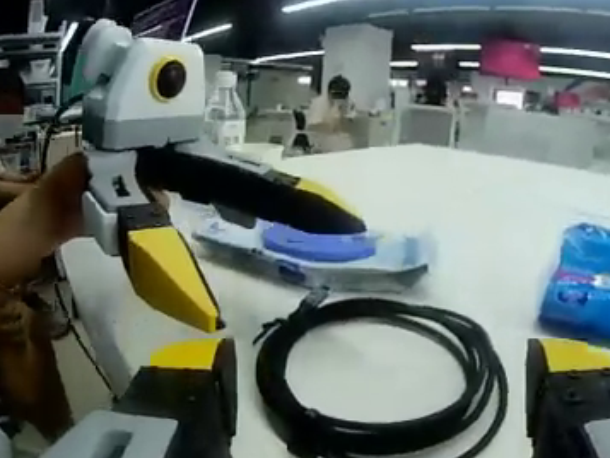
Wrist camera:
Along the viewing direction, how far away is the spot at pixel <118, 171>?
174 mm
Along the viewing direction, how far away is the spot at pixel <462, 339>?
199 mm
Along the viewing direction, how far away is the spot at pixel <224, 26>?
5005 mm
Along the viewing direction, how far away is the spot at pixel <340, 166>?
790 mm
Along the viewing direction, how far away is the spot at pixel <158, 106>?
198 mm
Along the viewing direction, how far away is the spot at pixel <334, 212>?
218 mm
